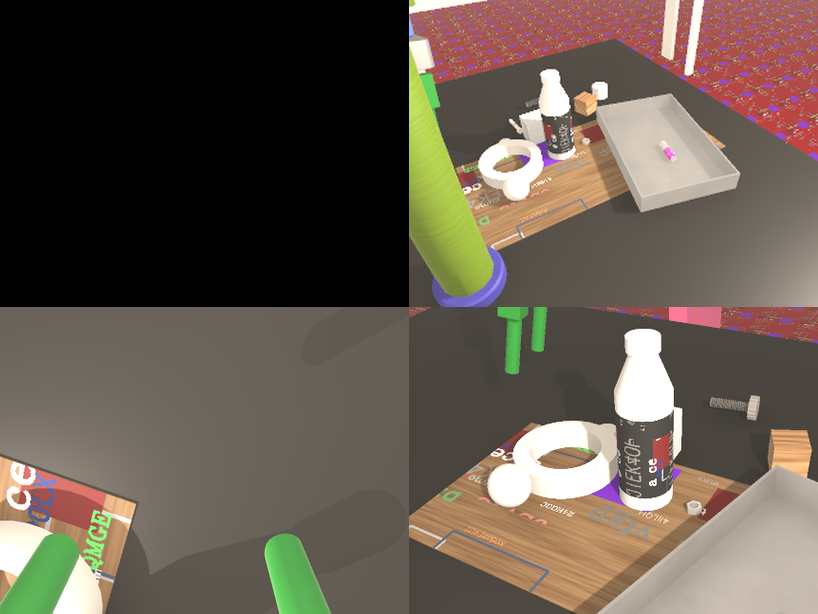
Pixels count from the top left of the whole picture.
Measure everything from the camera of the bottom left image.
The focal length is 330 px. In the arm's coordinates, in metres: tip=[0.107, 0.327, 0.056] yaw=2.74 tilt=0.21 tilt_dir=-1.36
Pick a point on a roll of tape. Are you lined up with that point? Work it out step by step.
Roll of tape: pixel (21, 549)
Where the gripper would land: (195, 487)
Offset right in the image: about -0.094 m
Offset up in the image: about -0.032 m
Image right, in the arm's axes = (cos(yaw), sin(yaw)) = (cos(2.74), sin(2.74)) = (-0.920, 0.391)
Image up, in the arm's axes = (-sin(yaw), cos(yaw)) = (-0.391, -0.920)
Move = offset right * image right + offset up * image up = -0.094 * (-0.920, 0.391) + (-0.032) * (-0.391, -0.920) = (0.099, -0.007) m
New position = tip + move = (0.107, 0.327) + (0.099, -0.007) = (0.206, 0.320) m
Distance to move = sqrt(0.099^2 + (-0.007)^2) = 0.099 m
Lined up (within 0.02 m)? 0.099 >= 0.02, so no
